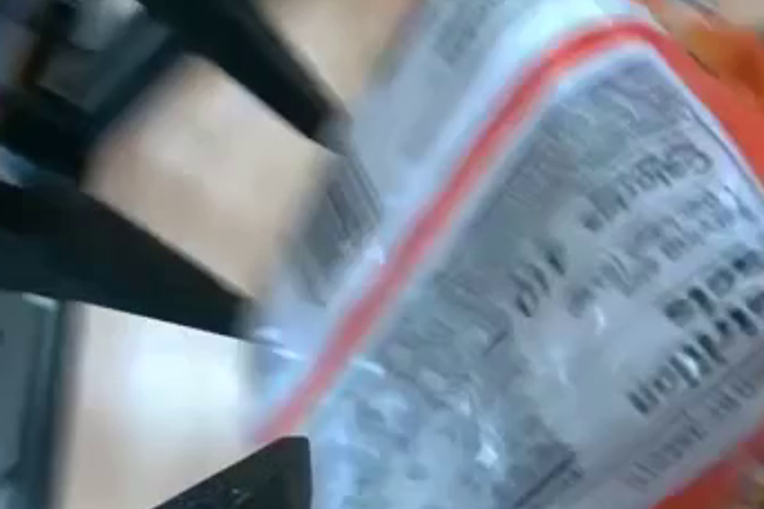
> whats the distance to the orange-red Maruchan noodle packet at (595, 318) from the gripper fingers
0.030 meters
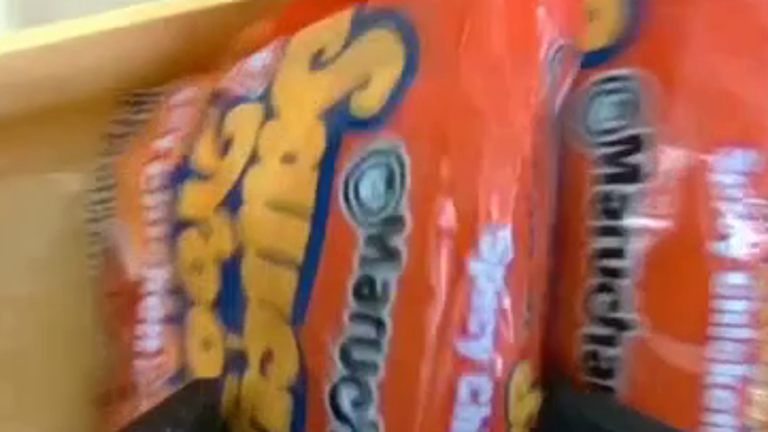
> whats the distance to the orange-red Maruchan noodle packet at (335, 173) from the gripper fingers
0.040 meters
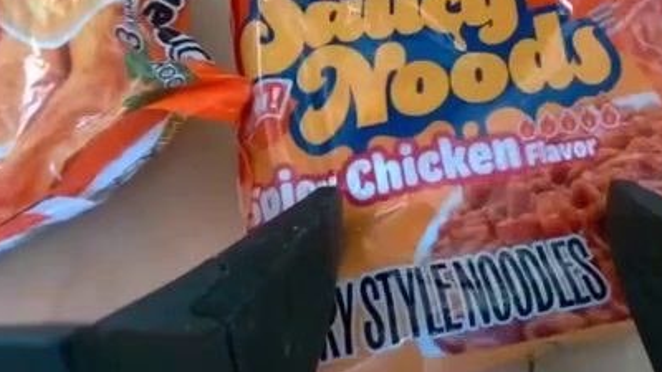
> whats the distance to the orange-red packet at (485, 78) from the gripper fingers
0.033 meters
